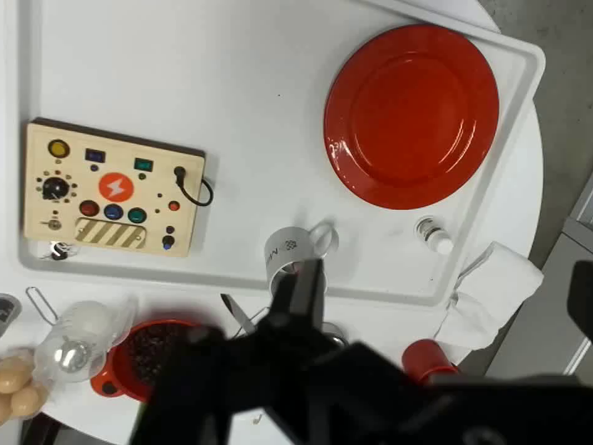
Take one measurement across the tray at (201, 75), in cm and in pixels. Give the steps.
Actual span ≈ 64.4 cm
Edge pixels: (10, 127), (504, 161)
Span in the image = √((504 - 10)² + (161 - 127)²) = 495 px
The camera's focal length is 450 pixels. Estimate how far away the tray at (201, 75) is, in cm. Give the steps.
Depth = focal length · actual span / span in the image = 450 · 64.4 / 495 = 58.5 cm
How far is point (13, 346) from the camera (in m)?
0.656
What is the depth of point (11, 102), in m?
0.501
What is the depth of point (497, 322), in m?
0.850
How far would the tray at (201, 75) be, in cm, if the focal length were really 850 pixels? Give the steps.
Depth = focal length · actual span / span in the image = 850 · 64.4 / 495 = 110.6 cm
